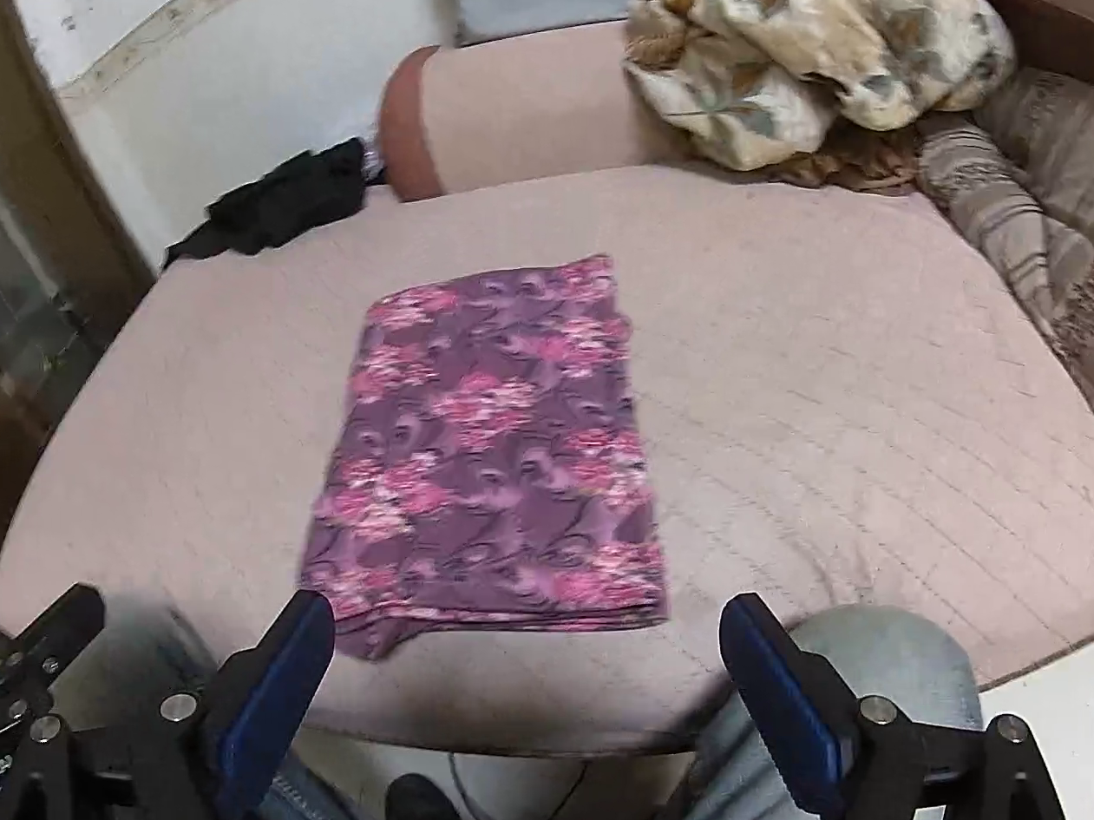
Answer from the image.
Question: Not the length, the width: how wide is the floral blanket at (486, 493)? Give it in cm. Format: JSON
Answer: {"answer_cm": 20.1}

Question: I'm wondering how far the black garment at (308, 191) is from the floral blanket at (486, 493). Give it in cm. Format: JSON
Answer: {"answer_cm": 65.2}

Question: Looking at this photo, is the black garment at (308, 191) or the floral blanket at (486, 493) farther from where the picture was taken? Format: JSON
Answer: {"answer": "black garment"}

